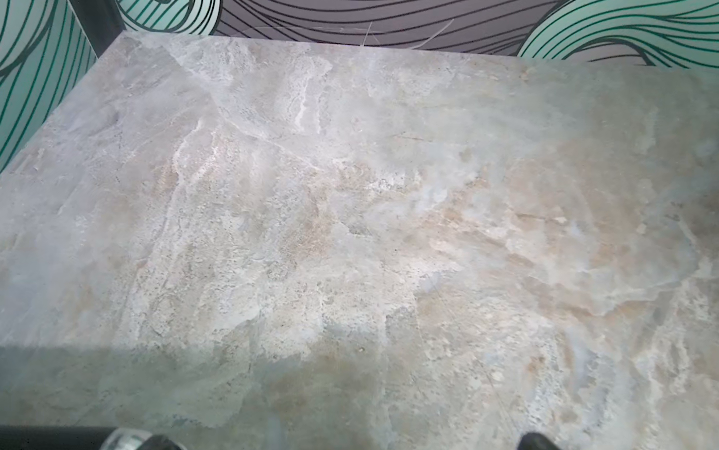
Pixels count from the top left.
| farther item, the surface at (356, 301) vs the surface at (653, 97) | The surface at (653, 97). |
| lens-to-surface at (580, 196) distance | 26.1 centimeters. |
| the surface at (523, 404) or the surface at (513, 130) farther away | The surface at (513, 130). |
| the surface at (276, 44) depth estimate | 37.2 centimeters. |
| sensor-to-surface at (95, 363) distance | 16.2 centimeters. |
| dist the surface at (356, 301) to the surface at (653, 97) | 35.7 centimeters. |
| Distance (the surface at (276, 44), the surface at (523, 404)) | 36.9 centimeters. |
